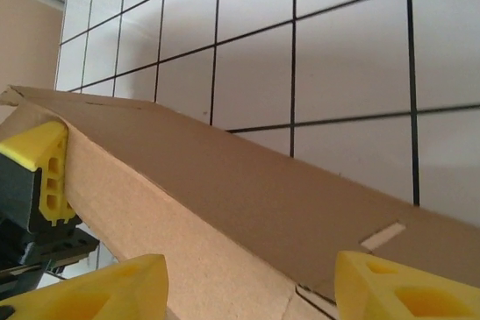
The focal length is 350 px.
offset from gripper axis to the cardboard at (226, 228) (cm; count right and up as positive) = (-0.9, -2.0)
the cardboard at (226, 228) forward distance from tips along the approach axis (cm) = 4.2
